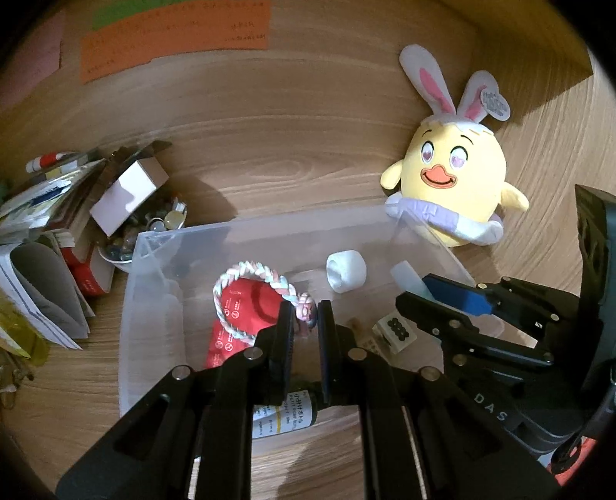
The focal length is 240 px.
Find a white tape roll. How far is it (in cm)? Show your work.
Location: (345, 268)
Endpoints: (340, 252), (352, 289)
Apparent span = √((352 - 340)² + (289 - 252)²) = 39 px
True span ≈ 3.7 cm
Depth = focal length · true span / apparent span = 240 · 3.7 / 39 = 22.8 cm
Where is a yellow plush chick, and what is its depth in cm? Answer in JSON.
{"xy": [452, 169], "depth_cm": 22.8}
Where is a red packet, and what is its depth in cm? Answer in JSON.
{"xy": [251, 304], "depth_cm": 18.2}
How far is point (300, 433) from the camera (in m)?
0.138
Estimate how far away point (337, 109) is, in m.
0.253
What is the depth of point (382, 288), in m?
0.246
